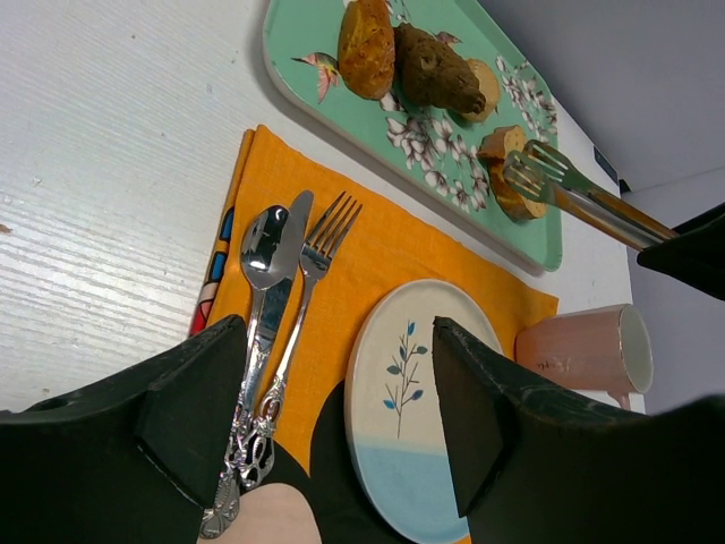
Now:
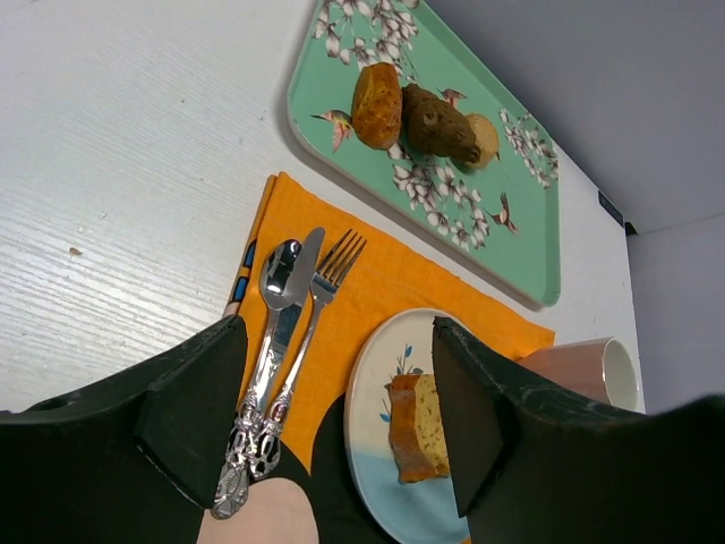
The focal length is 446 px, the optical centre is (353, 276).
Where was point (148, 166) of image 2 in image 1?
[94, 117]
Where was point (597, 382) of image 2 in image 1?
[613, 353]
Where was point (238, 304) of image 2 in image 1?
[216, 284]
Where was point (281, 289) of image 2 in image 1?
[266, 265]
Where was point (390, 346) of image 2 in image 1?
[391, 323]
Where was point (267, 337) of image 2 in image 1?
[253, 321]
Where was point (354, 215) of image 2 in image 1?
[345, 176]
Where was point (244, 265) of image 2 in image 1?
[220, 238]
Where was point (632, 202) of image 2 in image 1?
[628, 158]
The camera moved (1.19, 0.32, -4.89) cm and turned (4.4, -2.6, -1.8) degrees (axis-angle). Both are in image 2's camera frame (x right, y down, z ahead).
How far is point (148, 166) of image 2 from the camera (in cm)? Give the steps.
Match in image 1: (94, 117)
Lens distortion: small
Corrected for the turn = (94, 117) rotated by (-4.4, 2.6, 1.8) degrees = (130, 151)
Parallax in x = 130 - 148 = -18 px
Pixels from centre = 130 - 353 = -223 px
Depth = (focal length * move right - pixels from centre * move ahead) / parallax = (446 * 1.19 - (-223) * (-4.89)) / (-18) = (530.74 - 1090.47) / (-18) = -559.73 / (-18) = 31.1 cm
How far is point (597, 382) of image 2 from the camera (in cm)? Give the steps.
Match in image 1: (613, 353)
Lens distortion: small
Corrected for the turn = (613, 353) rotated by (-4.4, 2.6, 1.8) degrees = (643, 400)
Parallax in x = 643 - 597 = 46 px
Pixels from centre = 643 - 353 = 290 px
Depth = (focal length * move right - pixels from centre * move ahead) / parallax = (446 * 1.19 - 290 * (-4.89)) / 46 = (530.74 - (-1418.1)) / 46 = 1948.84 / 46 = 42.4 cm
